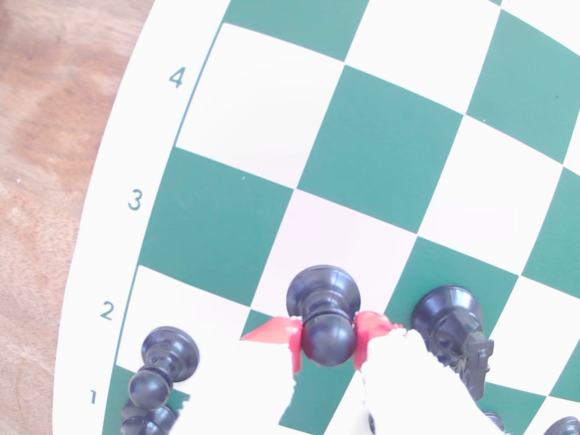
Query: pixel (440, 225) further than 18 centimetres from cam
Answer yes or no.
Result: no
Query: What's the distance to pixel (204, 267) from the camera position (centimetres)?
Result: approximately 14.1 centimetres
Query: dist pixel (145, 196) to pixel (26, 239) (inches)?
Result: approximately 1.9 inches
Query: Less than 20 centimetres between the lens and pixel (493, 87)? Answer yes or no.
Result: yes
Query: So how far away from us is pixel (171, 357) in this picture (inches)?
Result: approximately 5.4 inches
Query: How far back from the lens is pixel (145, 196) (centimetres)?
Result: approximately 13.8 centimetres
